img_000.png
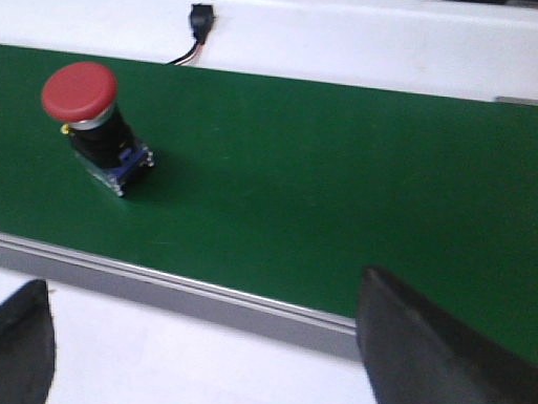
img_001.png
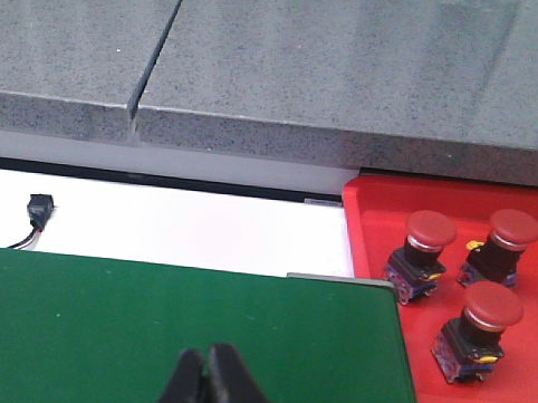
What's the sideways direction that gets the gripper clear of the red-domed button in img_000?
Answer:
right
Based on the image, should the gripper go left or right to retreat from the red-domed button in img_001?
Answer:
left
